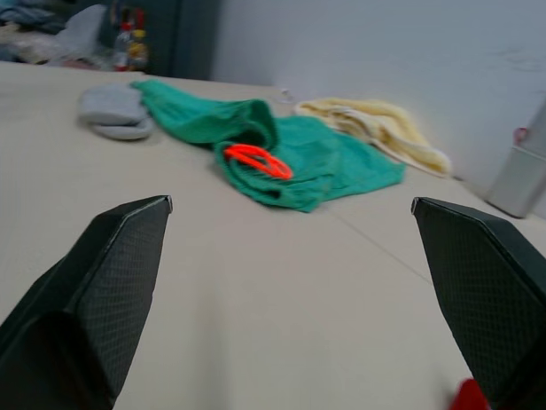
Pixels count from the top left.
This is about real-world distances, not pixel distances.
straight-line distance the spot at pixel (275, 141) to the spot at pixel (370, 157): 23.7 cm.
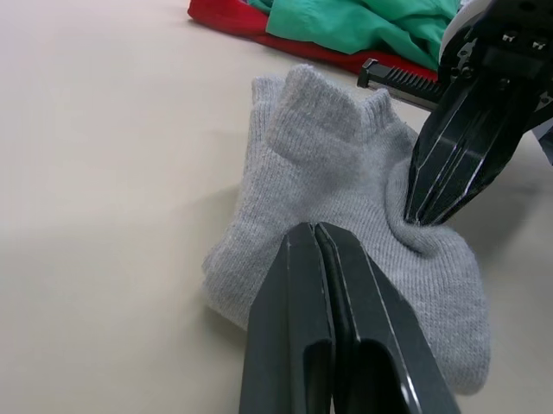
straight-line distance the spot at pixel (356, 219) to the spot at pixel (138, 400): 7.8 cm.
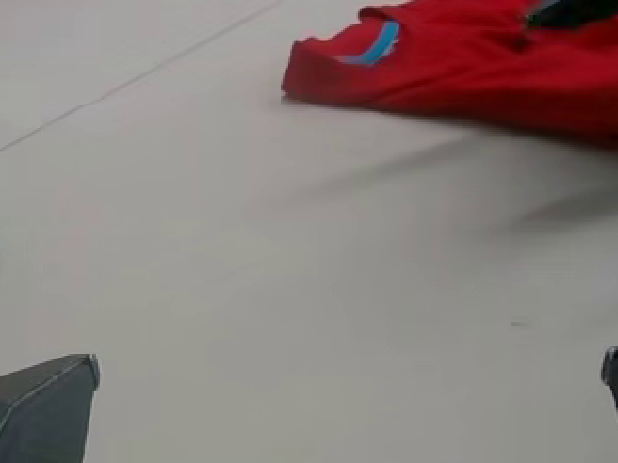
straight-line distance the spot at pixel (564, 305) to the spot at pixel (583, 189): 10.4 cm.
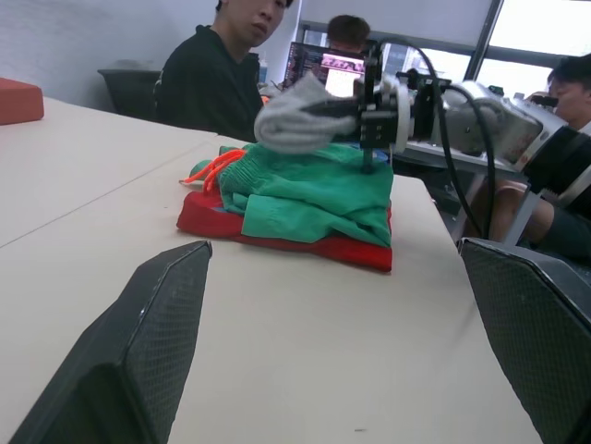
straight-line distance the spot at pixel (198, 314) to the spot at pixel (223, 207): 27.8 cm.
